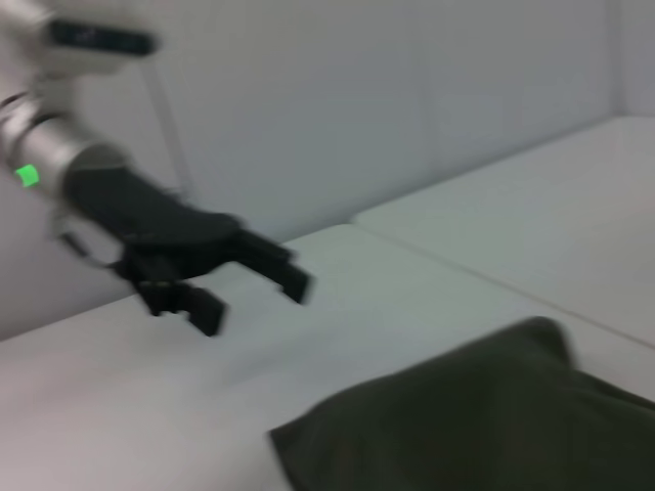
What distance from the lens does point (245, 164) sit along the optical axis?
2.870 feet

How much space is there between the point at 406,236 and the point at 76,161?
0.451 metres

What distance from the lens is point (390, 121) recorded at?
95.3 centimetres

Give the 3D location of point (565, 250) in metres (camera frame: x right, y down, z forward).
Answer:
(0.249, 0.003, 0.670)

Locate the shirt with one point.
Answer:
(481, 420)

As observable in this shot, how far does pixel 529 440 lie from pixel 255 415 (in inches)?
8.45

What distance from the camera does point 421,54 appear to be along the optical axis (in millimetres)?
936

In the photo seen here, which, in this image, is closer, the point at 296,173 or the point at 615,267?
the point at 615,267

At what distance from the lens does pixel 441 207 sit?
2.915ft

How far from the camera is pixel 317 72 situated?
874 mm

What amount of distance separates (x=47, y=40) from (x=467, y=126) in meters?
0.723

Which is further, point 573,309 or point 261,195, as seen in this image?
point 261,195

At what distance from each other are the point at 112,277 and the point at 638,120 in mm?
879

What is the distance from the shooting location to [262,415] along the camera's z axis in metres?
0.505

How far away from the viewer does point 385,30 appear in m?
0.896

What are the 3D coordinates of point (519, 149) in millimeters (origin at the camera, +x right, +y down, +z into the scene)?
(318, -167, 1068)

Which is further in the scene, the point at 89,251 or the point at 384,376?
the point at 89,251

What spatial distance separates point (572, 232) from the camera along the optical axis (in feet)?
2.324
